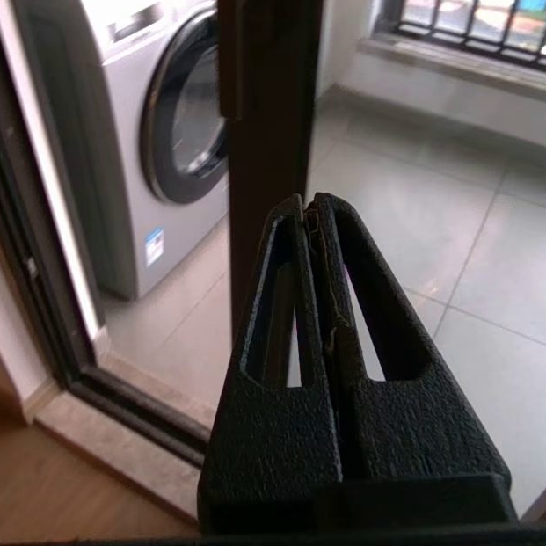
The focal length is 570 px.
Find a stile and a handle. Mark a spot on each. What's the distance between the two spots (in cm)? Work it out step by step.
Stile: at (271, 107), depth ~ 55.7 cm
Handle: at (237, 44), depth ~ 50.6 cm
Gap in the image plane ~ 5.5 cm
Depth gap = 55.7 - 50.6 = 5.1 cm
Distance = sqrt(gap in the image plane**2 + depth gap**2) = sqrt(5.5**2 + 5.1**2) = 7.5 cm
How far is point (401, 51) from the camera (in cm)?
212.5
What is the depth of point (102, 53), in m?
1.098
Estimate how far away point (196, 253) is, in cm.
171.5
